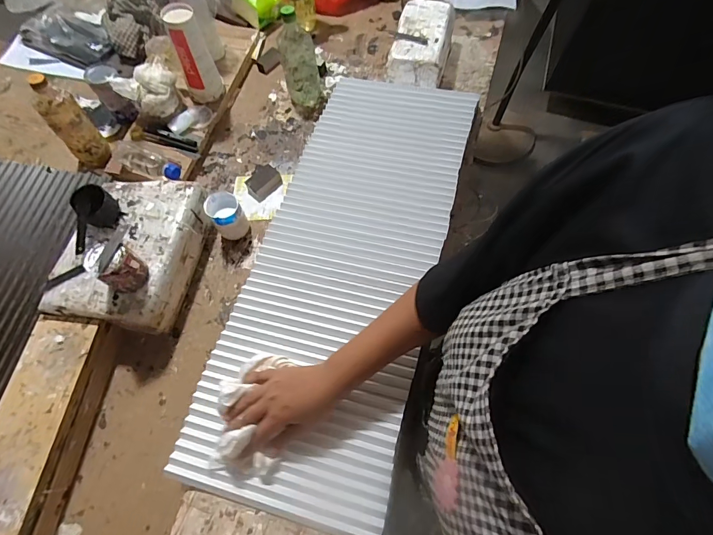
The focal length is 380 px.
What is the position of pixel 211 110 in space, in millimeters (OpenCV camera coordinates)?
(-321, -345, 860)

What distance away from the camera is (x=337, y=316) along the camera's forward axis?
575mm

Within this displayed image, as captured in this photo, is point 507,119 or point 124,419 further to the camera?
point 507,119

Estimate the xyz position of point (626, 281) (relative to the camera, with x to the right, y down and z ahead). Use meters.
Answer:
(0.154, 0.008, 0.217)

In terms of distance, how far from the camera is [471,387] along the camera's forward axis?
0.291m

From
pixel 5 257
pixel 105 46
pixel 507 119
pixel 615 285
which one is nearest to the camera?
pixel 615 285

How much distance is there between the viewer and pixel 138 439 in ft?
1.996

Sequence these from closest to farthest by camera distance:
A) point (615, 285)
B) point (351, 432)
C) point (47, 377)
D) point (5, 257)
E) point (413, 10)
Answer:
point (615, 285) < point (351, 432) < point (47, 377) < point (5, 257) < point (413, 10)

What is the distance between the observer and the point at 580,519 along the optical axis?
0.649 ft

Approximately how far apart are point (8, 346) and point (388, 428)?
61.6cm

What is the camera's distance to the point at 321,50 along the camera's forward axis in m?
0.960

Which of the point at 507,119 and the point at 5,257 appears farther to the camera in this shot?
the point at 507,119

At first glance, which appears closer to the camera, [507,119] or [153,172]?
[153,172]

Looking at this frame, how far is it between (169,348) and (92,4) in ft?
3.122

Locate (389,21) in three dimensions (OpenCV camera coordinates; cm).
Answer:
(8.4, -61.8, 98.1)

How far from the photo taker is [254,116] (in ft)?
2.953

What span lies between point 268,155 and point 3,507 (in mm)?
711

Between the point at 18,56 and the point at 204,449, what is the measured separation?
3.348ft

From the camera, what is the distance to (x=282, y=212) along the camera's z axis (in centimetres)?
65.7

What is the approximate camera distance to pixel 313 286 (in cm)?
59.9

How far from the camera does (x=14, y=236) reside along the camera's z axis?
2.269 ft

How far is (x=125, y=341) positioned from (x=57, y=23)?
0.809 meters

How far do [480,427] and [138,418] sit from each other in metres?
0.586
